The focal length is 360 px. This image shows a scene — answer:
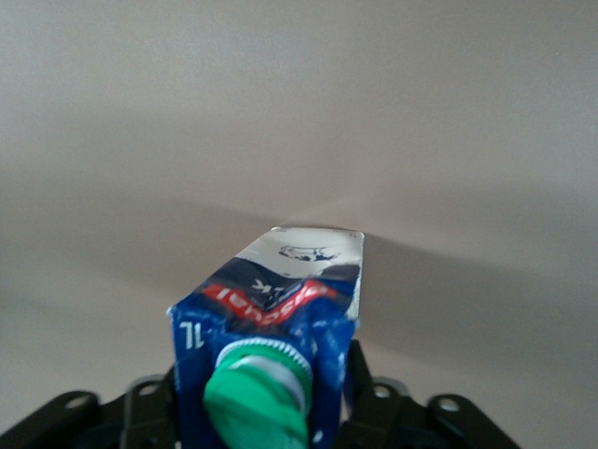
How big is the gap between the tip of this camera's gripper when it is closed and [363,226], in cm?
14.5

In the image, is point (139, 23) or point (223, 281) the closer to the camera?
point (223, 281)

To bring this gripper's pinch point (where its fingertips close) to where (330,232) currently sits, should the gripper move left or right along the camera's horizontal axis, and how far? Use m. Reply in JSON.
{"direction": "right", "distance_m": 0.033}

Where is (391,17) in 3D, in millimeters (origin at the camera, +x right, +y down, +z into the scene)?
(60, -139, 239)

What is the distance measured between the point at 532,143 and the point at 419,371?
0.656 ft

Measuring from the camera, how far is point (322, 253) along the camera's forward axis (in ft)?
0.798

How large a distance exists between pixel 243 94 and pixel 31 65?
191 millimetres

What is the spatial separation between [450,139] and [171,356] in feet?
1.060

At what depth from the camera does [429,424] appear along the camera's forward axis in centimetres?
10.3

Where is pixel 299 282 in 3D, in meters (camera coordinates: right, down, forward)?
(-0.001, 0.028, 0.180)

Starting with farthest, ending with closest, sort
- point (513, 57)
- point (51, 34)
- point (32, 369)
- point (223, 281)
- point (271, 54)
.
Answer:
point (32, 369) > point (51, 34) > point (271, 54) > point (513, 57) > point (223, 281)

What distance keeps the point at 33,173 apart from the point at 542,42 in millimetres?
422

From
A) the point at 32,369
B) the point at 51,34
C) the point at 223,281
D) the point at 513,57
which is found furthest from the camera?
the point at 32,369

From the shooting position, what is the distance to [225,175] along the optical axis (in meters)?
0.294

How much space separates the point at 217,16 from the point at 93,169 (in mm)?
170

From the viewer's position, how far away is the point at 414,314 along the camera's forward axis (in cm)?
29.4

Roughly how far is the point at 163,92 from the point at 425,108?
20.1 centimetres

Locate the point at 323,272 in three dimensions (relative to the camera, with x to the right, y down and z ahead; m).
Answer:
(0.013, 0.026, 0.204)

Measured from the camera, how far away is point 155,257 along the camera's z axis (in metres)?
0.332

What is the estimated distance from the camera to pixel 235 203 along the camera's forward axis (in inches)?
11.80

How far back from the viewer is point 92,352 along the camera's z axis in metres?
0.383

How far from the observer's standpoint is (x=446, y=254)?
0.275 m

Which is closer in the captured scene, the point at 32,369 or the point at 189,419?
the point at 189,419

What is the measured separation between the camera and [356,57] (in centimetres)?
25.0

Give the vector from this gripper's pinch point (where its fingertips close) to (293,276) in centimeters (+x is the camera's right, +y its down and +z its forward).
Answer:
(0.7, -3.3, 3.1)

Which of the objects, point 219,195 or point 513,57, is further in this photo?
point 219,195

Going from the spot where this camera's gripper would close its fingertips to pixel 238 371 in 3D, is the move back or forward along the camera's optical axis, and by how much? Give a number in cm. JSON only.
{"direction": "back", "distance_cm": 4.1}
